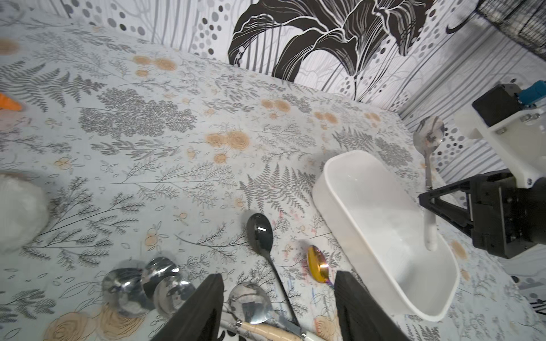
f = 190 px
[request] What is the direct line distance between the spot at pixel column 86, row 145 and the storage box at column 369, row 207?
[reply] ~46.9 centimetres.
[request] Determine whether the gold spoon at column 318, row 264 is positioned farther from the camera than the cream-handled spoon at column 265, row 330.
[reply] Yes.
[request] The spot at pixel column 111, row 324 is how far from the camera?
[reply] ~17.9 centimetres.
[request] How far from the camera would you say the spot at pixel column 425, row 304 is?
[reply] ~26.9 centimetres.
